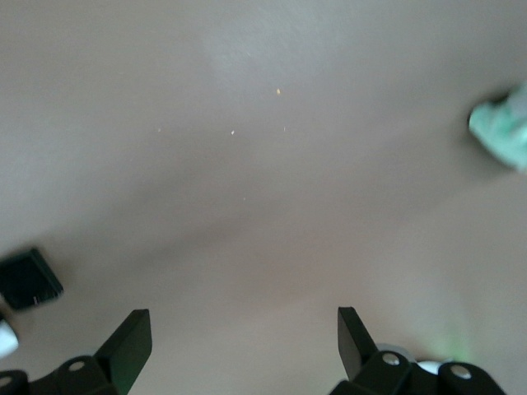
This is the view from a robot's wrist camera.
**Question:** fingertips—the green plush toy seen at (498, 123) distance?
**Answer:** 449 millimeters

